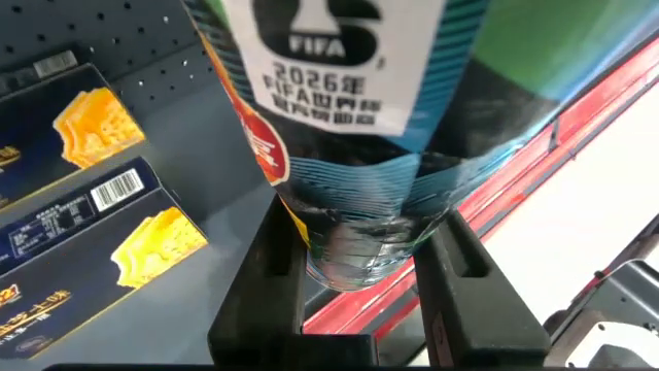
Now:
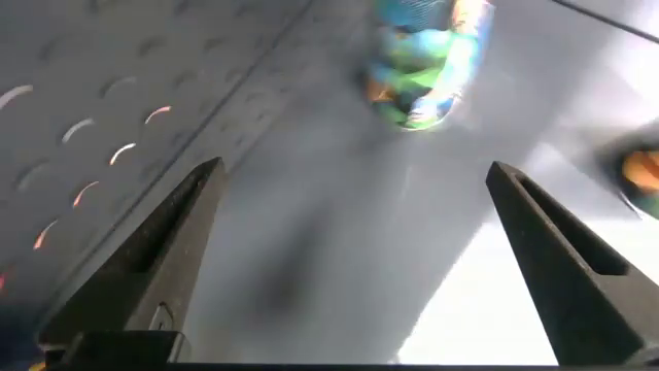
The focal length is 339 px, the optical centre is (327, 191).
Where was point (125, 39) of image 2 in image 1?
out of view
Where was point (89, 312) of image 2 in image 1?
on the gripper
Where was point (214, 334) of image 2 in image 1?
[194, 130]
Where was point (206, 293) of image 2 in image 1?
[197, 112]
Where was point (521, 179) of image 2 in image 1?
on the gripper
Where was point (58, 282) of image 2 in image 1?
[132, 61]
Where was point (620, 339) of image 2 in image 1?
on the gripper
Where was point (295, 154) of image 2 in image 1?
hidden
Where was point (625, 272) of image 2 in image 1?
on the gripper
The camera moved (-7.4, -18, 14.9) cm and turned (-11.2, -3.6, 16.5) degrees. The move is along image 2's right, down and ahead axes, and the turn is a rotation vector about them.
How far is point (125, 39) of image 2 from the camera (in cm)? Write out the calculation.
In image 1: out of view, so can't triangulate
Depth by eye ≈ 12.0 cm
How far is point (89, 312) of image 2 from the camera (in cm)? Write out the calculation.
In image 1: it moves with the camera, so can't triangulate
Depth by eye ≈ 6.8 cm
